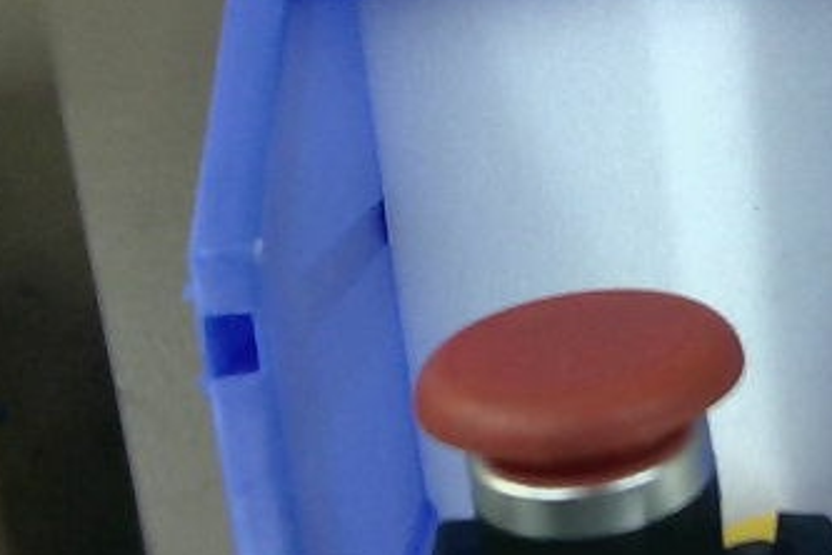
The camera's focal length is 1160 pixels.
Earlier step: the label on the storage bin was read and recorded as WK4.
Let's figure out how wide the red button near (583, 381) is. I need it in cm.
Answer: The red button near (583, 381) is roughly 4.2 centimetres across.
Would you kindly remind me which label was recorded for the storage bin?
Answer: It was WK4.
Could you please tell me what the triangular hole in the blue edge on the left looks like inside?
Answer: The hole in the blue edge is actually roughly square, and it looks dark blue inside.
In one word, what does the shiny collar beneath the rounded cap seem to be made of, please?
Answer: Metal
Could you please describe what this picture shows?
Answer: A close, slightly blurry view shows a red mushroom-shaped button with a silvery collar in front of a blue-edged object with a pale, shiny surface.
